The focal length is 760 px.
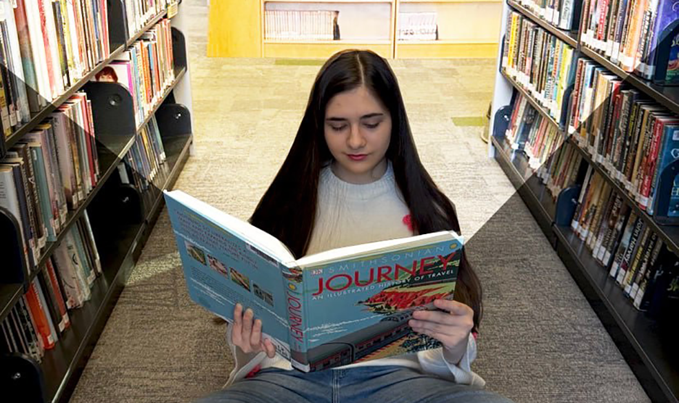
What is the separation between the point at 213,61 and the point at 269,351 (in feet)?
15.2

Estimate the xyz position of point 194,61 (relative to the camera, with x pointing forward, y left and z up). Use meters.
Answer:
(5.57, 1.06, 1.02)

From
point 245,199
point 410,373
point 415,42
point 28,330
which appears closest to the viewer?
point 410,373

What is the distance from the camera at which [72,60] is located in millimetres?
2033

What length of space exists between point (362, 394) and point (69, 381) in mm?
936

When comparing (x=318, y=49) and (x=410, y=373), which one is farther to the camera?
(x=318, y=49)

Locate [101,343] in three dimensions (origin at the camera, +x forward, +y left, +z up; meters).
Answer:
(2.15, 0.67, -0.40)

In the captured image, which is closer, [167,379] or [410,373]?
[410,373]

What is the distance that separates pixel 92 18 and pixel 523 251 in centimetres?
162

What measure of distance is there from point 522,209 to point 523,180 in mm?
137

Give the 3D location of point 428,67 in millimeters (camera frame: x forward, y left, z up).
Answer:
(5461, -636, 961)

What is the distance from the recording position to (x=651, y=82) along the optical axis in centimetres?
202

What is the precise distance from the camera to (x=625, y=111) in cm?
217

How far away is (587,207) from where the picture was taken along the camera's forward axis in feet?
8.27

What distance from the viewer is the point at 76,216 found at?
2008 millimetres

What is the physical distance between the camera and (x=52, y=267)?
6.40ft

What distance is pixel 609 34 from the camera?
2.32 metres

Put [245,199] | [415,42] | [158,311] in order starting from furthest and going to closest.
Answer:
[415,42]
[245,199]
[158,311]

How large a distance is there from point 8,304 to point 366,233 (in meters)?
0.75

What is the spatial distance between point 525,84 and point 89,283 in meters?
1.95

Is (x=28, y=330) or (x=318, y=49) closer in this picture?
(x=28, y=330)

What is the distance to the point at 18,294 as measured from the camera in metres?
1.63

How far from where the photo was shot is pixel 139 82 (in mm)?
2727
